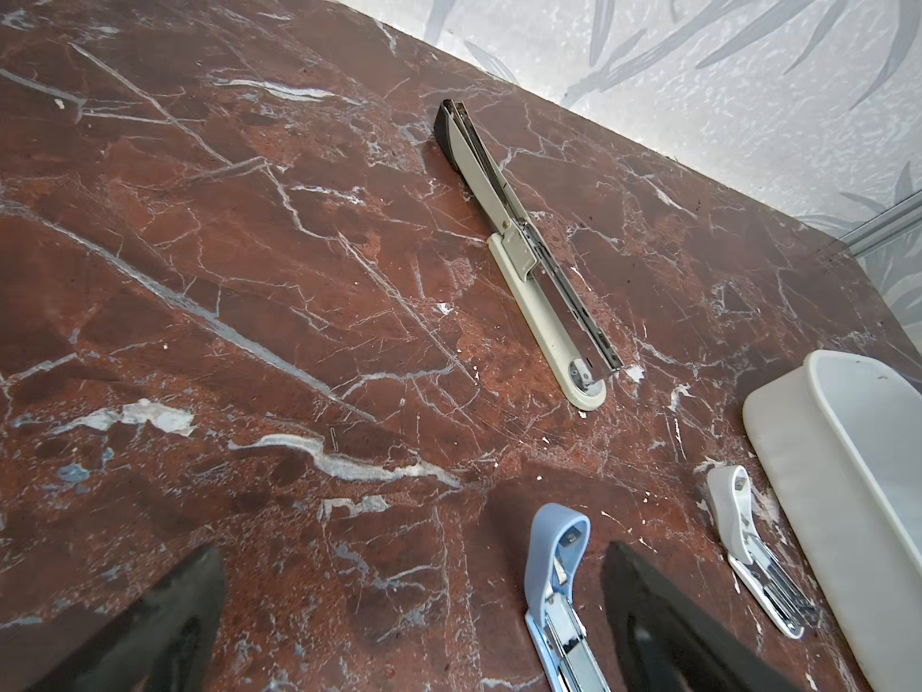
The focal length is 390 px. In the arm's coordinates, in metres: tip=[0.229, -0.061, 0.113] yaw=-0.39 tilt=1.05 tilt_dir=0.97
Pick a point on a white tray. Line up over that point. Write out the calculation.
White tray: pixel (865, 549)
Going straight down, the gripper lands at: (328, 583)
Gap right in the picture ≈ 0.351 m
Gap up in the picture ≈ 0.019 m
Picture right, in the arm's axes = (cos(yaw), sin(yaw)) = (cos(-0.39), sin(-0.39)) = (0.925, -0.380)
Picture up, in the arm's axes = (-sin(yaw), cos(yaw)) = (0.380, 0.925)
Move = gap right × picture right + gap up × picture up = 0.351 × (0.925, -0.380) + 0.019 × (0.380, 0.925) = (0.332, -0.116) m
Goal = tip + move = (0.229, -0.061) + (0.332, -0.116) = (0.561, -0.177) m
Length of the move = √(0.332² + (-0.116)²) = 0.352 m
Lined up before the move (within 0.02 m)? 0.352 ≥ 0.02, so no
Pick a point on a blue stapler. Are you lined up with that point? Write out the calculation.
Blue stapler: pixel (558, 534)
Going straight down, the gripper lands at: (328, 583)
Gap right in the picture ≈ 0.090 m
Gap up in the picture ≈ 0.017 m
Picture right, in the arm's axes = (cos(yaw), sin(yaw)) = (cos(-0.39), sin(-0.39)) = (0.925, -0.380)
Picture up, in the arm's axes = (-sin(yaw), cos(yaw)) = (0.380, 0.925)
Move = gap right × picture right + gap up × picture up = 0.090 × (0.925, -0.380) + 0.017 × (0.380, 0.925) = (0.090, -0.018) m
Goal = tip + move = (0.229, -0.061) + (0.090, -0.018) = (0.319, -0.079) m
Length of the move = √(0.090² + (-0.018)²) = 0.092 m
Lined up (within 0.02 m)? 0.092 ≥ 0.02, so no
